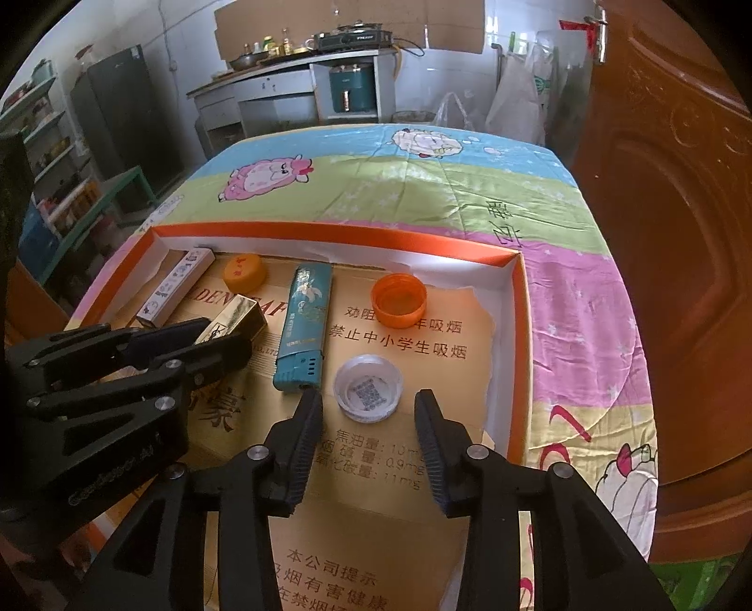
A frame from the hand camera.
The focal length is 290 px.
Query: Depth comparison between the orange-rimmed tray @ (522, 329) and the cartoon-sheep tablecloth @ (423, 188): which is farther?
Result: cartoon-sheep tablecloth
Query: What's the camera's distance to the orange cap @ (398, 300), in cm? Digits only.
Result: 15.7
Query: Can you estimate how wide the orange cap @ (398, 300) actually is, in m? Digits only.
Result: 0.029
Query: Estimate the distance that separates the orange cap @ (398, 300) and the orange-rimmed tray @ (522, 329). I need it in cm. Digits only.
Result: 6.7
